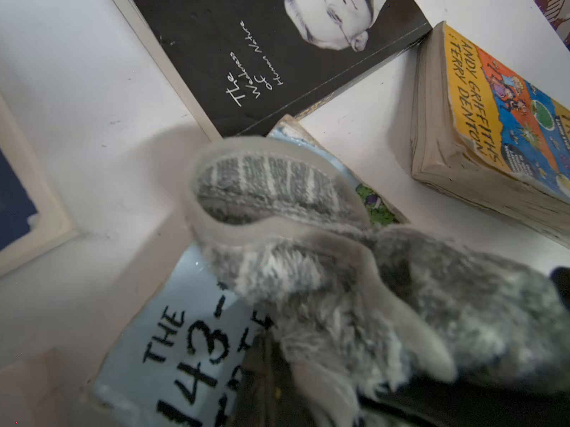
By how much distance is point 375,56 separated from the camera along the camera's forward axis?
0.507ft

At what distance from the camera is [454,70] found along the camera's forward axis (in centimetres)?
16.4

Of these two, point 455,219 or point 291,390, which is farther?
point 455,219

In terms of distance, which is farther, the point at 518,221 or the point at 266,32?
the point at 518,221

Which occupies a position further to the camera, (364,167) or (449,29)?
(449,29)

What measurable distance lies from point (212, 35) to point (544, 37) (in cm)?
36.1

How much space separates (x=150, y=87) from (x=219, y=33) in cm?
4.2

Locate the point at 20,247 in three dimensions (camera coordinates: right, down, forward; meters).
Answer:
(-0.097, 0.012, 0.079)

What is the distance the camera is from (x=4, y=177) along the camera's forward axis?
80 mm

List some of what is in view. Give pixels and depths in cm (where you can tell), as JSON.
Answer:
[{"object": "yellow paperback", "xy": [514, 121], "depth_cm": 16.8}, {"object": "light-blue book", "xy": [177, 351]}, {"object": "fluffy grey cloth", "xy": [291, 258]}]

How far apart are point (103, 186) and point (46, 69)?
0.179ft

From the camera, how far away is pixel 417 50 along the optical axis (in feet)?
0.633

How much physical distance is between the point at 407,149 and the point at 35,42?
20.5cm

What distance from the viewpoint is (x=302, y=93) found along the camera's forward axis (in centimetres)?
12.8

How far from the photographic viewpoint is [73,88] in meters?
0.096

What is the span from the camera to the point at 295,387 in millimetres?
71

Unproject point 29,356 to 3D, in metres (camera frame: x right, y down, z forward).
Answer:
(-0.089, 0.047, 0.076)

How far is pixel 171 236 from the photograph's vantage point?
10.1cm
